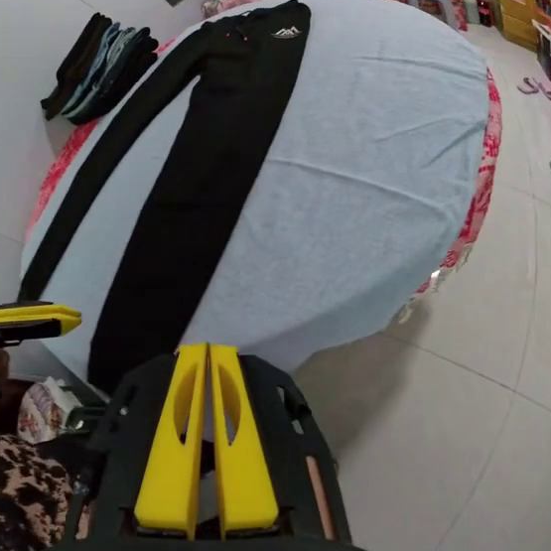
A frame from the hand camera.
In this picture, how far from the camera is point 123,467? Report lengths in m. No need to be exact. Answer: About 0.05 metres
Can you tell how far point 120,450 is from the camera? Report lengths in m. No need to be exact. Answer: About 0.05 metres
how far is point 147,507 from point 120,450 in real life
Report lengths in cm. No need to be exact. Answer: About 2 centimetres
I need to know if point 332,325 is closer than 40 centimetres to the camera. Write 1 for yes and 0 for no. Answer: 1
